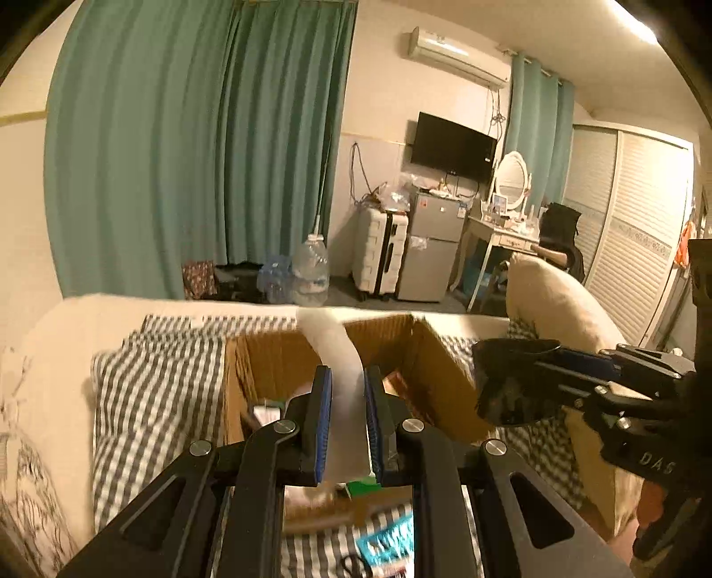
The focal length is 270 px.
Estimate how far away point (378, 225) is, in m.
1.716
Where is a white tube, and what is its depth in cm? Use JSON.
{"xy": [347, 450], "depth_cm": 11.0}
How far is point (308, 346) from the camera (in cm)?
37.4
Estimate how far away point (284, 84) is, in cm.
154.5
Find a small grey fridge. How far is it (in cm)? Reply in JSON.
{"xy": [436, 223], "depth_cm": 176.8}
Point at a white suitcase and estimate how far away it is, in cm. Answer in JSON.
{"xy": [379, 247], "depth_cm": 179.8}
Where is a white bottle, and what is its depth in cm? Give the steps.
Location: (310, 263)
Edge pixels: (292, 270), (328, 270)
Size in pixels = 328 - 292 = 36 px
Actual size ≈ 23.2 cm
Depth = focal length × actual size / size in pixels = 270 × 23.2 / 36 = 174.0 cm
